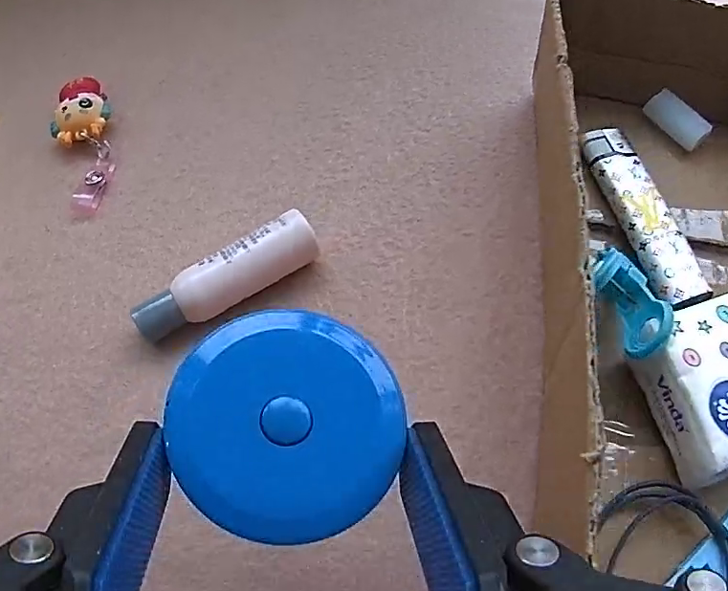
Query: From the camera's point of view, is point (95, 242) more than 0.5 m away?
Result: no
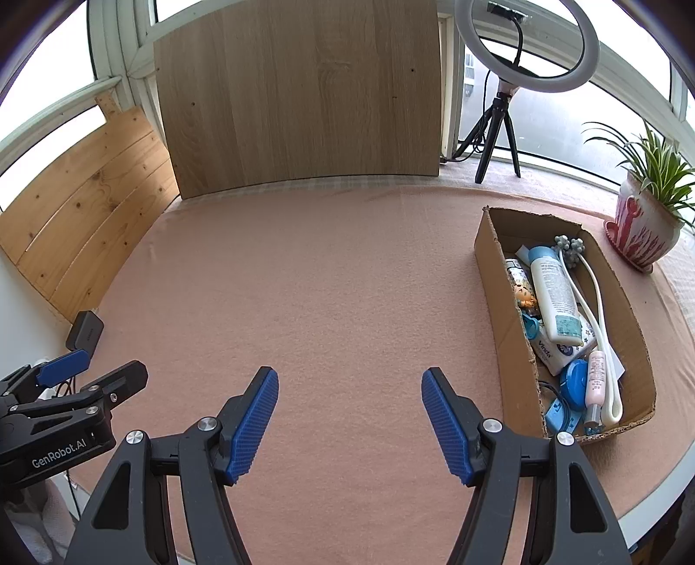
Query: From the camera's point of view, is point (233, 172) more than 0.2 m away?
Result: yes
